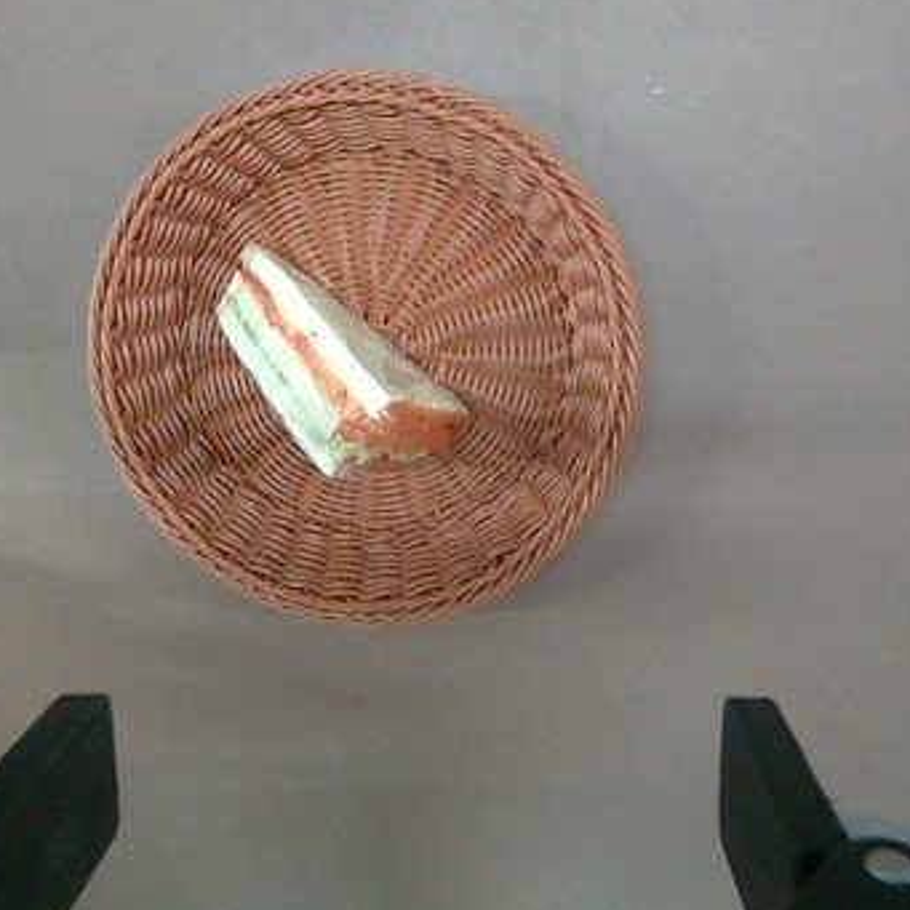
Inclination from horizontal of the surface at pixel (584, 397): 53°
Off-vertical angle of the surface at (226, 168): 30°
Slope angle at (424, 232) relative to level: 4°
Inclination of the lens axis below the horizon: 76°
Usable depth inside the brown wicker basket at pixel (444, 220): 41 millimetres
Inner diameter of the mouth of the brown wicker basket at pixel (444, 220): 273 millimetres
